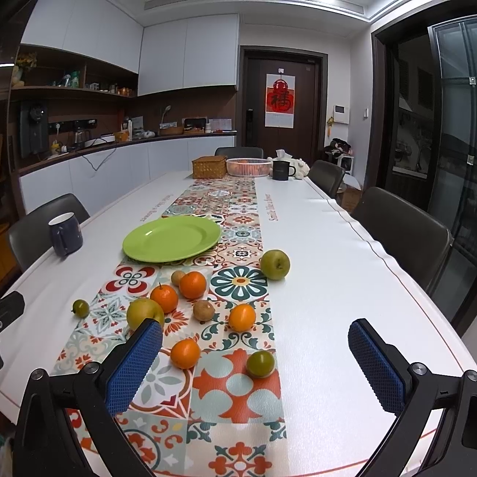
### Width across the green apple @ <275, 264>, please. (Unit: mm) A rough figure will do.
49 mm

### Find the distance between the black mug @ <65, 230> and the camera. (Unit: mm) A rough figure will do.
390 mm

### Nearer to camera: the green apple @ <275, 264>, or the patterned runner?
the patterned runner

